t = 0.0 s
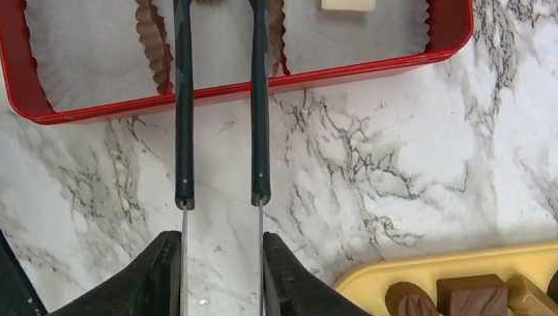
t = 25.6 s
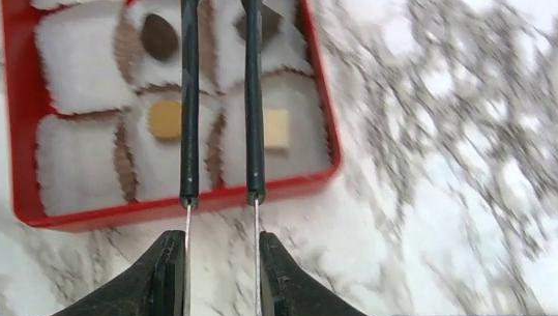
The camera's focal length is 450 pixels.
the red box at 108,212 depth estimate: 25 cm
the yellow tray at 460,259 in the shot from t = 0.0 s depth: 27 cm
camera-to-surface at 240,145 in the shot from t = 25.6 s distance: 31 cm
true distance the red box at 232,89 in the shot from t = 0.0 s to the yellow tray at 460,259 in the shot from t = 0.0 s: 17 cm
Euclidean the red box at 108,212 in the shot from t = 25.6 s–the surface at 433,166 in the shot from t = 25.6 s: 22 cm
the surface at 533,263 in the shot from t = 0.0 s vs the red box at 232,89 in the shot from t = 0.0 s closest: The red box at 232,89 in the shot from t = 0.0 s
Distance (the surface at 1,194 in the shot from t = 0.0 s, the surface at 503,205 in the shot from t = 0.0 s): 29 cm
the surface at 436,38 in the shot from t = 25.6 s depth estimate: 35 cm
